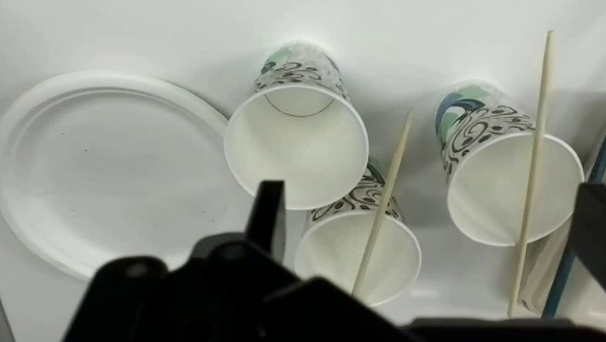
How far from the camera would you say the straws at (534,168) is, in inches?
12.6 in or so.
Where along the depth axis is the round plate at (111,172), counting from the camera, in inches?
About 18.4 in from the camera.
Estimate how far from the lens the spot at pixel (65,182) is. Measure in inches.
About 18.6 in.
How far is the spot at pixel (542,66) from where the picture was taken, in inches?
Close to 16.1 in.
Please report the distance between the lens and the spot at pixel (274,6). Measure in inches.
It's about 15.3 in away.
